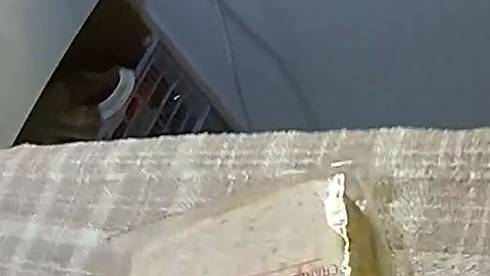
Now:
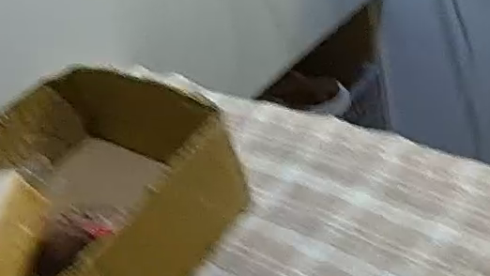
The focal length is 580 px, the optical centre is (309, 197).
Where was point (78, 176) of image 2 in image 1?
out of view
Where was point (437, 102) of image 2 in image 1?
[224, 43]
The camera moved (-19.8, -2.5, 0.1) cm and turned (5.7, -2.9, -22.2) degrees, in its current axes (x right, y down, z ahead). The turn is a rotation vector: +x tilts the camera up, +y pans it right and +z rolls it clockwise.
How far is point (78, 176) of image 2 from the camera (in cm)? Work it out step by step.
In image 1: out of view, so can't triangulate
Estimated depth ~ 37.2 cm
